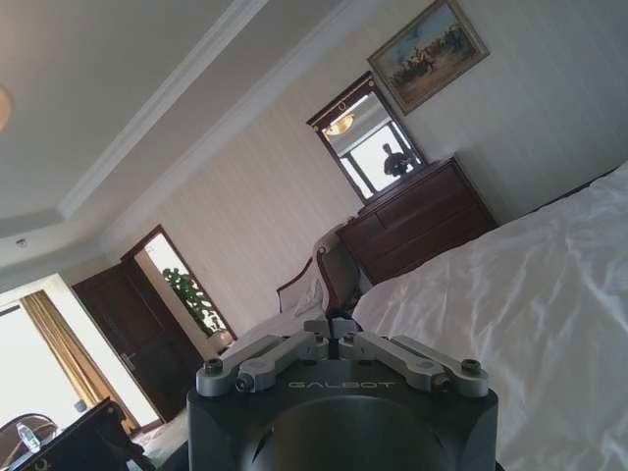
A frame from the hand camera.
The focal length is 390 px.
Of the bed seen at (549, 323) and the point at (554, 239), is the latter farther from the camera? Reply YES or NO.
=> YES
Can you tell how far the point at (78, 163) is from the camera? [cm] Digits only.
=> 330.4
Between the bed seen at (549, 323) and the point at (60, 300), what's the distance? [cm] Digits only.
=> 509.7
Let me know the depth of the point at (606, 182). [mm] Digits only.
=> 1350
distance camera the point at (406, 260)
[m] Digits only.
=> 3.247
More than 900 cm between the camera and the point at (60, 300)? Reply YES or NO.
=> NO
